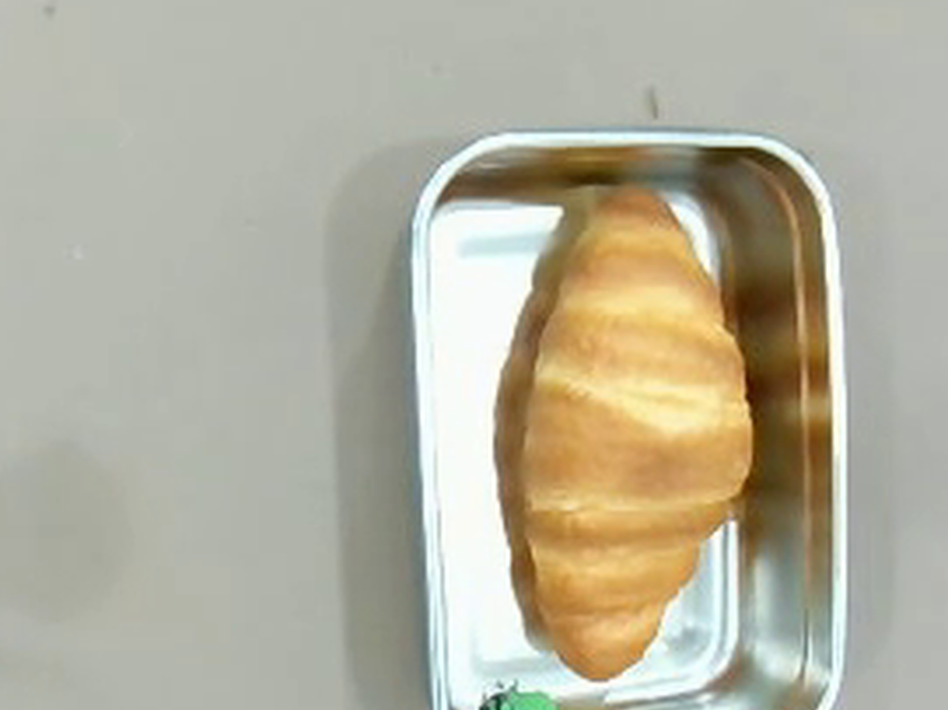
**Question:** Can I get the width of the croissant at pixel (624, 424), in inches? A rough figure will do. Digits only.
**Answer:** 3

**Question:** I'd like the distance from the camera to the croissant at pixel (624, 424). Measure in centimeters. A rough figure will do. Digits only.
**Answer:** 35

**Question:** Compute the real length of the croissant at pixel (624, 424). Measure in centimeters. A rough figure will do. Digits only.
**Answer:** 15

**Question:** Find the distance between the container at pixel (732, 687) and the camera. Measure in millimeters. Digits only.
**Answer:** 391

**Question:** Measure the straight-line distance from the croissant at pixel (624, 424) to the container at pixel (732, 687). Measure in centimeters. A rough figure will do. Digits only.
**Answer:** 11

